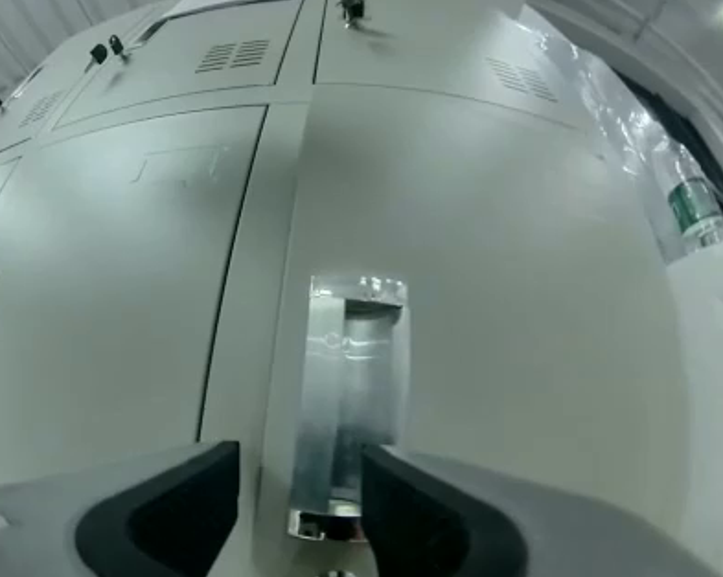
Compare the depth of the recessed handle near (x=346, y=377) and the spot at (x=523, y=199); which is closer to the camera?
the recessed handle near (x=346, y=377)

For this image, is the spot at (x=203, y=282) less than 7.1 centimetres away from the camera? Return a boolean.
false

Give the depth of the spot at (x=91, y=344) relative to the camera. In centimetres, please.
around 10.4 centimetres

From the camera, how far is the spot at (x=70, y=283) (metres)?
around 0.114 metres

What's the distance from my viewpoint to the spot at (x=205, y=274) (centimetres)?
around 12.8 centimetres

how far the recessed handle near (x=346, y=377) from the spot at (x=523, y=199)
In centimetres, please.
around 16.1 centimetres

